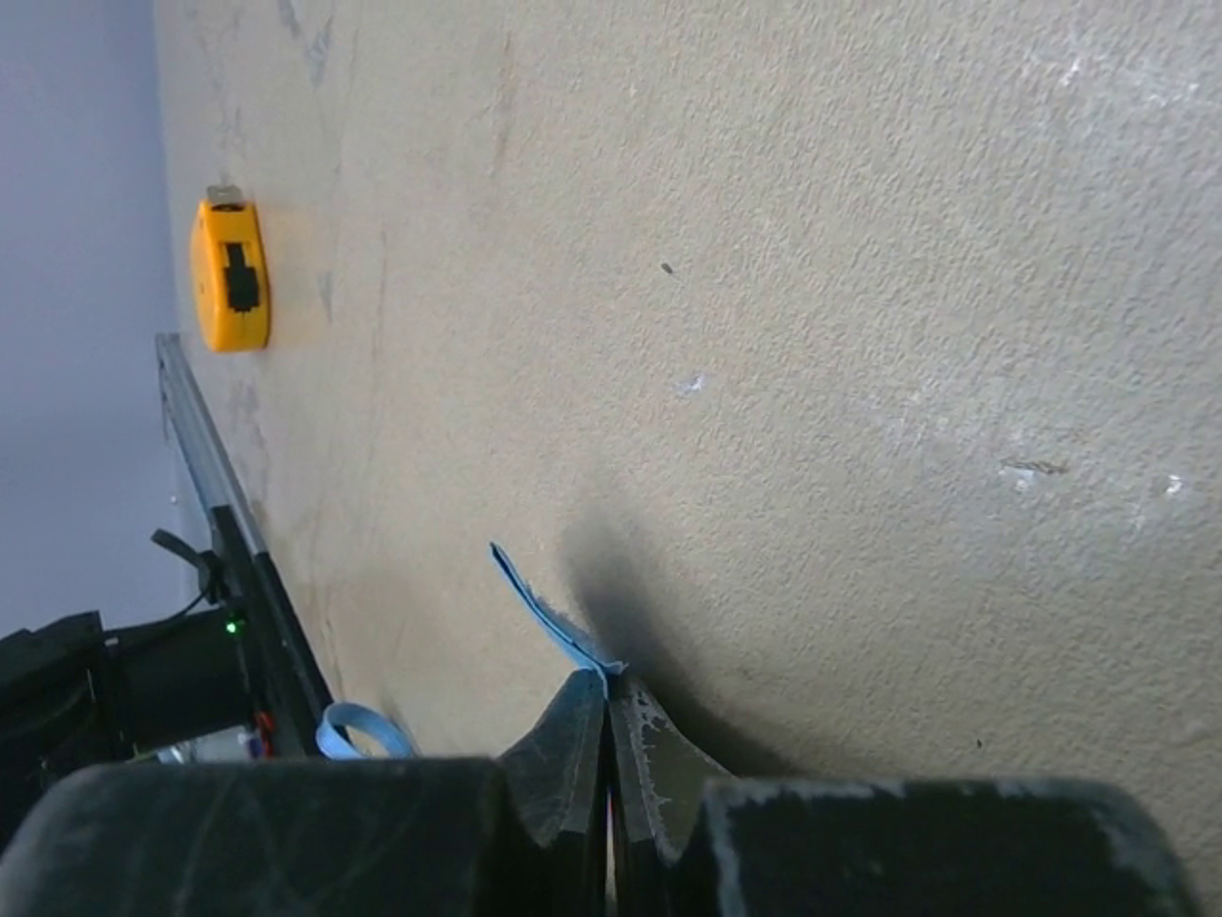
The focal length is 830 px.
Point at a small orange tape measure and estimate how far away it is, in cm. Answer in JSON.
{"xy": [230, 256], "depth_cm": 33.2}
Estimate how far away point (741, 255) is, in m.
0.113
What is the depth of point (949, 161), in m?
0.085
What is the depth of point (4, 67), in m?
0.474
